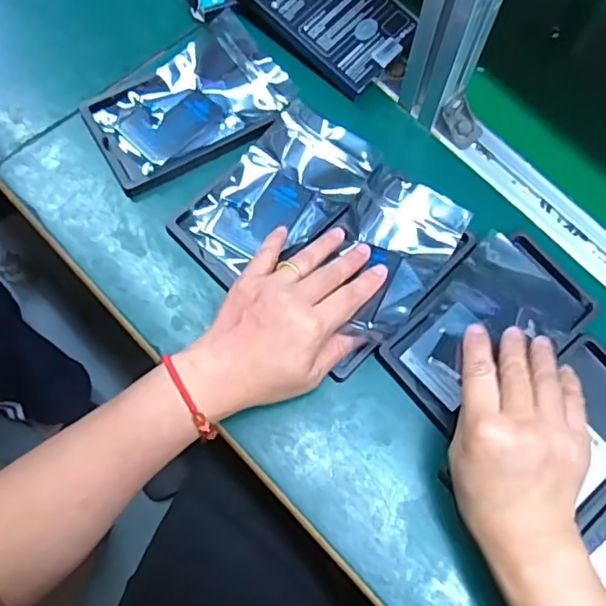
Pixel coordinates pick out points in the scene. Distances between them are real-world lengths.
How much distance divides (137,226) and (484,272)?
10.98 inches

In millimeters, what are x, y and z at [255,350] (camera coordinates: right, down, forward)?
(-31, 31, 378)

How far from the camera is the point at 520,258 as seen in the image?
0.449 metres

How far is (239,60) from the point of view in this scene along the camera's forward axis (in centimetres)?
49.1

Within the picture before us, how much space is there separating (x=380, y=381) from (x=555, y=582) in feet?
0.552

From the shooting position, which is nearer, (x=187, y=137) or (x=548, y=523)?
(x=548, y=523)

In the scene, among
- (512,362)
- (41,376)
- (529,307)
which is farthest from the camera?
(41,376)

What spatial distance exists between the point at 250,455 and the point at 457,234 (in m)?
0.231

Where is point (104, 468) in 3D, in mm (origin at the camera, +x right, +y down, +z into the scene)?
(-124, 103, 364)

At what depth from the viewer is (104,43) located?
524 millimetres

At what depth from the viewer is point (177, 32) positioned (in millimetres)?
522

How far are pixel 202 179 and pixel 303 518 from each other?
274 mm

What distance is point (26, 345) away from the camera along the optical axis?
0.821 meters

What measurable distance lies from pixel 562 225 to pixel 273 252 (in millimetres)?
253

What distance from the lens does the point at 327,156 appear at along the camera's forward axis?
0.462 m

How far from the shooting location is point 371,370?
42.6 cm

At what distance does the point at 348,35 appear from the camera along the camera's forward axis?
1.615 ft

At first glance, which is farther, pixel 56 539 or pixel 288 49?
pixel 288 49

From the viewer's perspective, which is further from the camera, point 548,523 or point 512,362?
point 512,362

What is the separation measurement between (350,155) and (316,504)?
0.269m

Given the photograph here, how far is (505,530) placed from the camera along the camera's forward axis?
330 millimetres

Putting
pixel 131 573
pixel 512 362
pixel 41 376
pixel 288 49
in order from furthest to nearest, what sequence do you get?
pixel 41 376, pixel 131 573, pixel 288 49, pixel 512 362

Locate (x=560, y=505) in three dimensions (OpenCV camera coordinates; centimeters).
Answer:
(15.4, 12.1, 33.5)
